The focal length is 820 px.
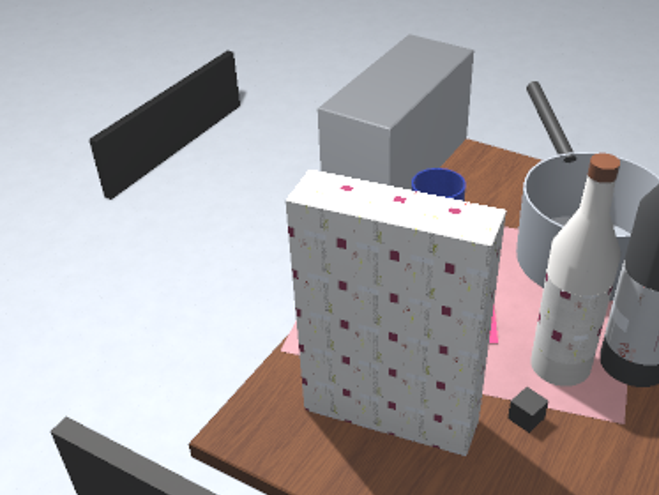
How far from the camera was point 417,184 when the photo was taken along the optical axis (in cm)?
117.2

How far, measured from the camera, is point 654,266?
2.846ft

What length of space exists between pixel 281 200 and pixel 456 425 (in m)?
2.094

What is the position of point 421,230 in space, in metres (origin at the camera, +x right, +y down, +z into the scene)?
(0.083, -0.015, 0.739)

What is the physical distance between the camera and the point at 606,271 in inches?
34.29

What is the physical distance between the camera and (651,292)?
2.912 ft

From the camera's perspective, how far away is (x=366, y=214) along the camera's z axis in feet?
2.490

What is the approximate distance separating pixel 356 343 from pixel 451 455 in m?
0.179

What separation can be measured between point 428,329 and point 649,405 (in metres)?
0.337

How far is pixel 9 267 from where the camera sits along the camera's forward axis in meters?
2.684

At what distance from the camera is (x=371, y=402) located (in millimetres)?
915

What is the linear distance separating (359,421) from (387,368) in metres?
0.109

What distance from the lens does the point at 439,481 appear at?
884 mm

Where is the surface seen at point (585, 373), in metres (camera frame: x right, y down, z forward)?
(0.314, 0.155, 0.979)

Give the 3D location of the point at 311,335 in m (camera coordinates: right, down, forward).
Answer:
(-0.019, 0.095, 0.885)

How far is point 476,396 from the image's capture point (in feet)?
2.846
